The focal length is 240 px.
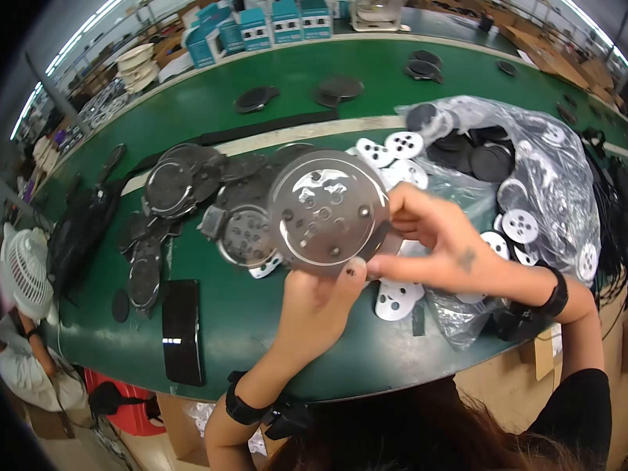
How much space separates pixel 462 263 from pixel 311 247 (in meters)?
0.111

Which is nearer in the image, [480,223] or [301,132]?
[480,223]

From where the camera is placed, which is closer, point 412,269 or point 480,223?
point 412,269

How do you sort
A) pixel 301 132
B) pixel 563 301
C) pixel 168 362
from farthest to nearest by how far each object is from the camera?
1. pixel 301 132
2. pixel 168 362
3. pixel 563 301

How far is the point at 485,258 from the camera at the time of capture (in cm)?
14.8

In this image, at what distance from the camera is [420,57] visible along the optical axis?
0.451m

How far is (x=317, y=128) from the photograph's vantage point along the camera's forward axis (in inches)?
15.66

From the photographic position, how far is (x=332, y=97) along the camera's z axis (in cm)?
41.1

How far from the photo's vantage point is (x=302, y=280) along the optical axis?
0.178 meters

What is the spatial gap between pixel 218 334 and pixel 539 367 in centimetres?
104.8

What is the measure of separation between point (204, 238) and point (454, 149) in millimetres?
421

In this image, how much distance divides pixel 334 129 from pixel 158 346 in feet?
1.512

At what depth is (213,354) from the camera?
0.280 metres

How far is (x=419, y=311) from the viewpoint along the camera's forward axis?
0.271 metres

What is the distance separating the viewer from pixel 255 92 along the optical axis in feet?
1.494

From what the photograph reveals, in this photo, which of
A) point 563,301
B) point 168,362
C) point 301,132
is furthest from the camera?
point 301,132

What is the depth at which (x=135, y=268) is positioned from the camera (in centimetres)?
32.6

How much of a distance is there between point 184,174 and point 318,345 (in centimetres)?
30.9

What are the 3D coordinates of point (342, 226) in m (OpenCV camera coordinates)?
(0.020, -0.007, 0.171)

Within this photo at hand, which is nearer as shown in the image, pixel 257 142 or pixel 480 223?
pixel 480 223

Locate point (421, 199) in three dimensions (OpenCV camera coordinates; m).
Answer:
(0.073, -0.025, 0.152)

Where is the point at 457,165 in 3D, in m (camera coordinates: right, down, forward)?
(0.227, -0.115, 0.326)

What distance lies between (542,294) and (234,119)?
882mm
